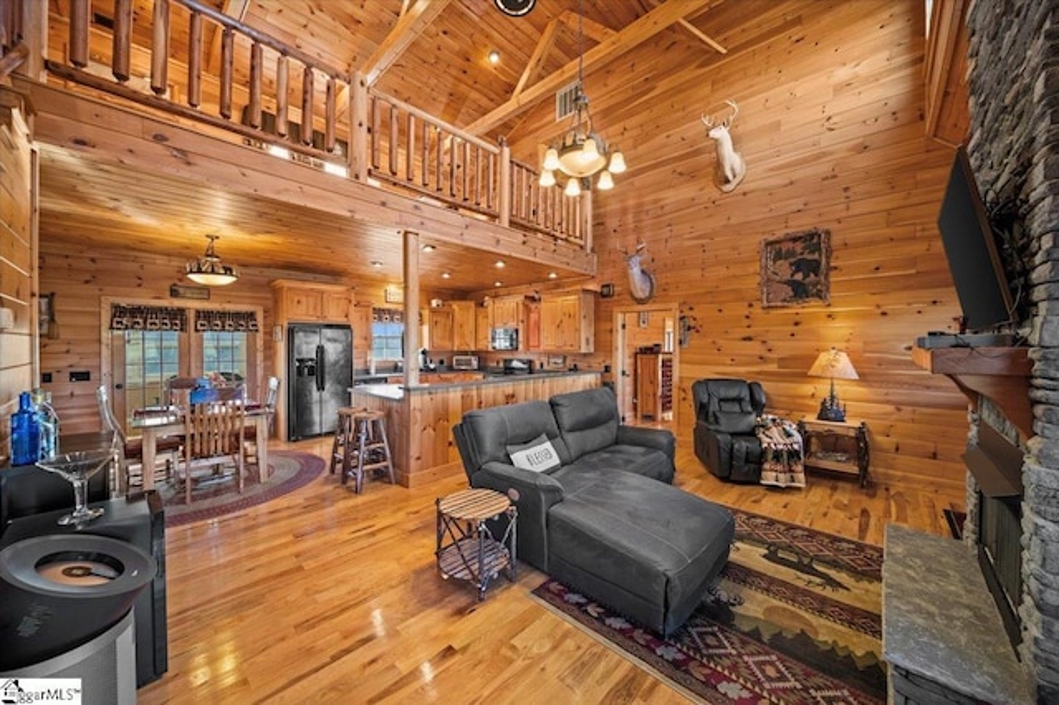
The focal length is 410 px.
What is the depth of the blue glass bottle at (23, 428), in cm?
177.4
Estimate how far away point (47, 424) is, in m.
1.885
